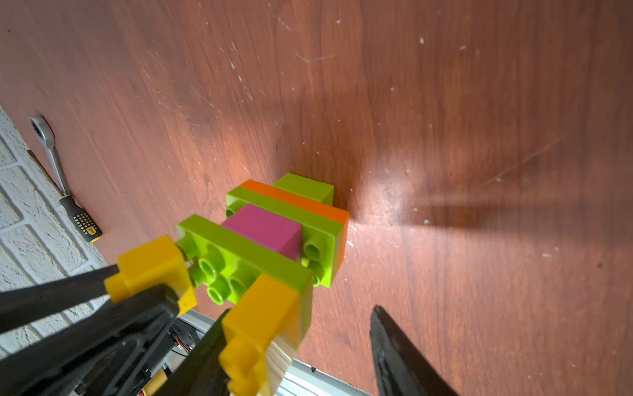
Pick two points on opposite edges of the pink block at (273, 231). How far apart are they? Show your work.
Physical size ≈ 3.4 cm
Endpoints: (234, 214), (301, 244)
Apparent size = √((301 − 234)² + (244 − 214)²) = 73 px
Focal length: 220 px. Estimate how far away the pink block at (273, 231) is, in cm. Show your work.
Depth = focal length × physical size ÷ apparent size = 220 × 3.4 ÷ 73 = 10.2 cm
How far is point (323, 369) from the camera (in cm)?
22.4
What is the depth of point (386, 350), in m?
0.080
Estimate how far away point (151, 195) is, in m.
0.254
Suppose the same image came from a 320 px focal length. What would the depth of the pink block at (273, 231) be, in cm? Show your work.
Depth = focal length × physical size ÷ apparent size = 320 × 3.4 ÷ 73 = 14.9 cm
